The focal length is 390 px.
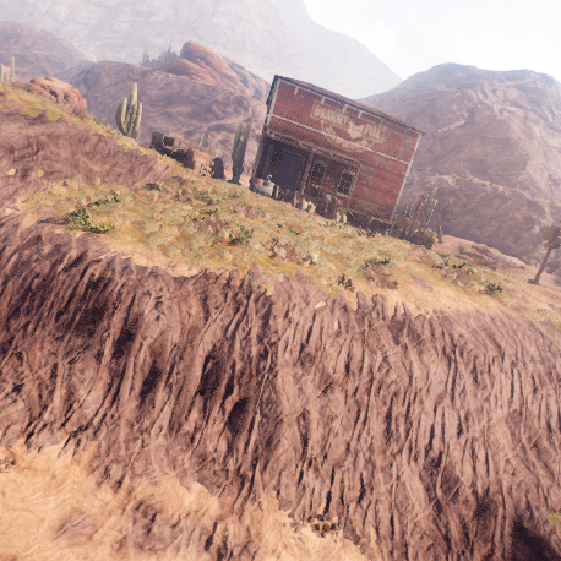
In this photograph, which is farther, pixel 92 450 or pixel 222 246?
pixel 222 246

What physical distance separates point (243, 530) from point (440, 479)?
546 centimetres

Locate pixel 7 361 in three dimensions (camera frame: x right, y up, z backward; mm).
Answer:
(-7144, -2207, -10641)

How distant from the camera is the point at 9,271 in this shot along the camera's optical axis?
1199 cm

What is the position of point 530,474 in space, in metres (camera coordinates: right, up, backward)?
(7.18, -5.57, -10.32)

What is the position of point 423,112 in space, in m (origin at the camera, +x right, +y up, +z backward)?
(21.15, 24.38, -58.84)

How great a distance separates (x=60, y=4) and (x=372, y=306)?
104m

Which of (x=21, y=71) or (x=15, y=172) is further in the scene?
(x=21, y=71)

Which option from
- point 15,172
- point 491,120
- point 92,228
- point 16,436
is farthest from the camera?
point 491,120

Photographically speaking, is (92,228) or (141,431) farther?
(92,228)

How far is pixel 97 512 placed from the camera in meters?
8.29

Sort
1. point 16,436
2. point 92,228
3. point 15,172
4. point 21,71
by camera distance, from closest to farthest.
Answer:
point 16,436 → point 92,228 → point 15,172 → point 21,71

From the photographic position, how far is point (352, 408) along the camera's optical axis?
10.6 metres

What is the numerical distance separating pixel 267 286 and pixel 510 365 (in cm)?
831

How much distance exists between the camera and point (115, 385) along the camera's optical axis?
417 inches

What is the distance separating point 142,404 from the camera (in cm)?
1048

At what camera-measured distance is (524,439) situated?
11.0 meters

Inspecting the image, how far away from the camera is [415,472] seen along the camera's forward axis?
10054 mm

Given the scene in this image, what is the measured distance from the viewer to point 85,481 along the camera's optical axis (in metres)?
8.89

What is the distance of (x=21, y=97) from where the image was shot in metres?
17.9

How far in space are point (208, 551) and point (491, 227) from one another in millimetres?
38551

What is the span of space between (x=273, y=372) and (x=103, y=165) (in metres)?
13.0

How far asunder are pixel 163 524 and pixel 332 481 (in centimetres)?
420
